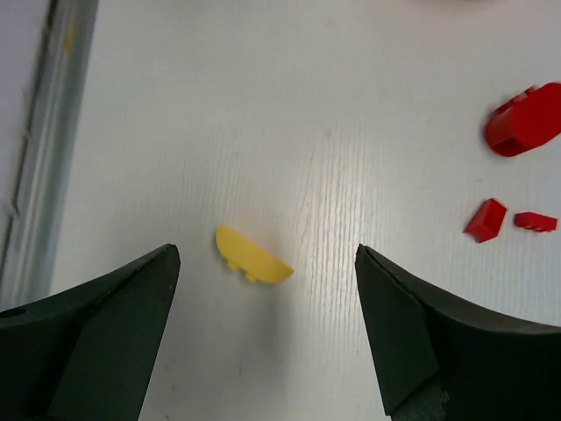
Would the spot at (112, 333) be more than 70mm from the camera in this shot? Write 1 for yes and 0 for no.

1

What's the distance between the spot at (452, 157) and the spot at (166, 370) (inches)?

11.5

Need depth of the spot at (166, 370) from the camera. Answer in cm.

26.5

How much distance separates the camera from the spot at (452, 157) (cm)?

29.2

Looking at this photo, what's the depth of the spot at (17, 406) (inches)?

2.5

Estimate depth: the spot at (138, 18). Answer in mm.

296

